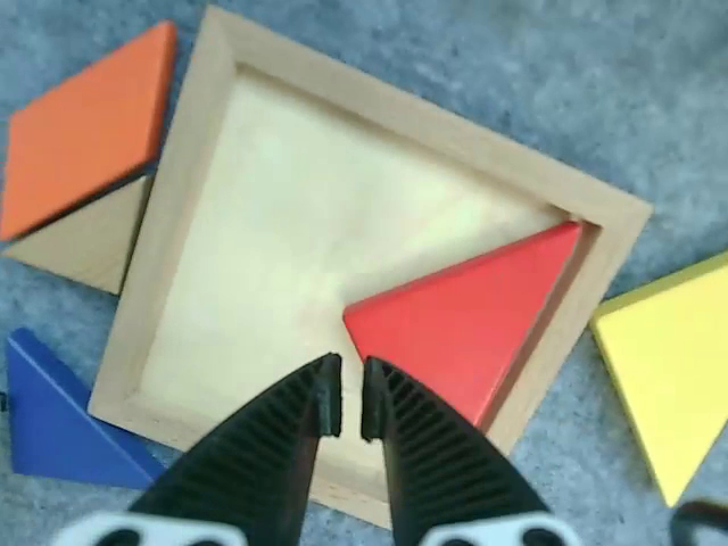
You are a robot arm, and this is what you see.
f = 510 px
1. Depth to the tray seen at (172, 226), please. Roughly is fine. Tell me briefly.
14 cm or so.
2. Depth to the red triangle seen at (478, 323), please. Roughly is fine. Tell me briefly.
14 cm or so.
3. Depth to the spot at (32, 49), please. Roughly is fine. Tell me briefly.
13 cm or so.
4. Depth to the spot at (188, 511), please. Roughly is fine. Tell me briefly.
8 cm or so.
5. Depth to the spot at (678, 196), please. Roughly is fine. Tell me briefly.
14 cm or so.
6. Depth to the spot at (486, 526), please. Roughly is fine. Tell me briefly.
7 cm or so.
